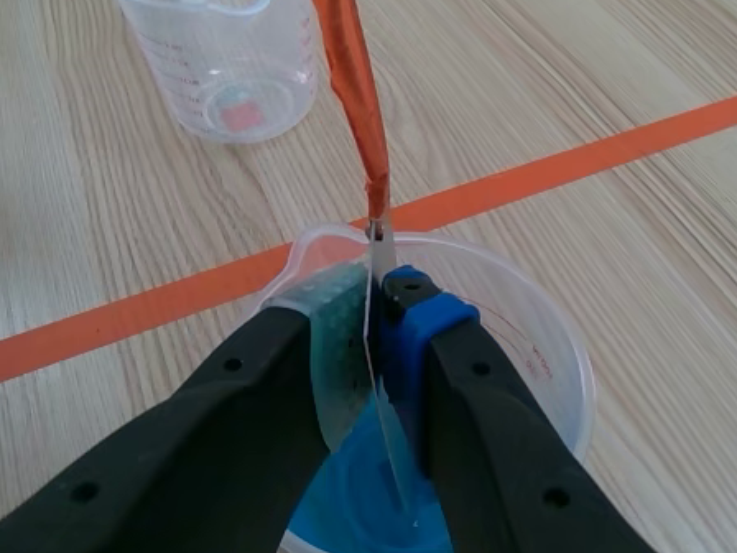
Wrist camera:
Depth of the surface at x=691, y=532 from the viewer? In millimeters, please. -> about 220 mm
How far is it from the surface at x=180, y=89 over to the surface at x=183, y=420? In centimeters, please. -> about 27.2 cm
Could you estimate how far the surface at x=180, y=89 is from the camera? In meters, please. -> about 0.319 m
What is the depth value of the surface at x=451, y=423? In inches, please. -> about 3.4 in
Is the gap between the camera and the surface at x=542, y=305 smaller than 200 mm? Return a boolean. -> false
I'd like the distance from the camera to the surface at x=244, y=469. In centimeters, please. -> about 8.7 cm
